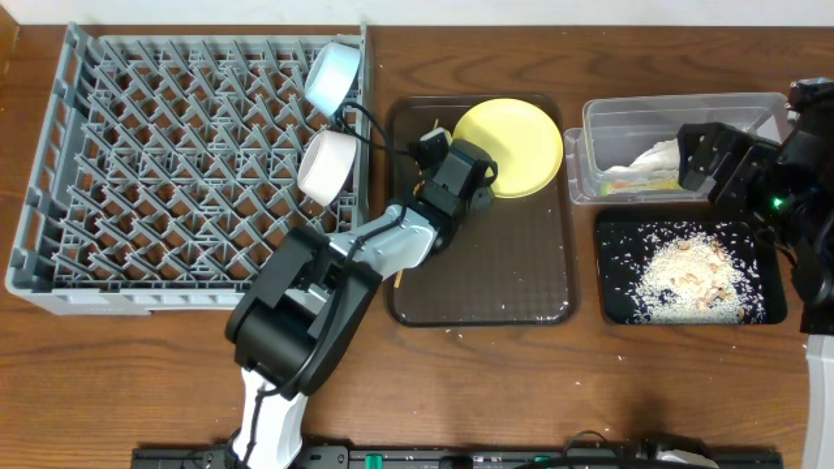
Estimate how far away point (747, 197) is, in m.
0.542
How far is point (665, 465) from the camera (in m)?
0.652
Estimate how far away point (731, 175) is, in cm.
53.1
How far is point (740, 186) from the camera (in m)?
0.539
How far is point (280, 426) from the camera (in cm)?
59.4
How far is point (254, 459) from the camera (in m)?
0.646
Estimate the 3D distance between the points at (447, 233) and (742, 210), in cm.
31.1
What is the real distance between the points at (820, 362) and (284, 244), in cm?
41.7
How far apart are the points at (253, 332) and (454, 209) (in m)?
0.318
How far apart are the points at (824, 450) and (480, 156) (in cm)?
46.3
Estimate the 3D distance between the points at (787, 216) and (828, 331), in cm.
12.3
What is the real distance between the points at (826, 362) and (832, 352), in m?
0.010
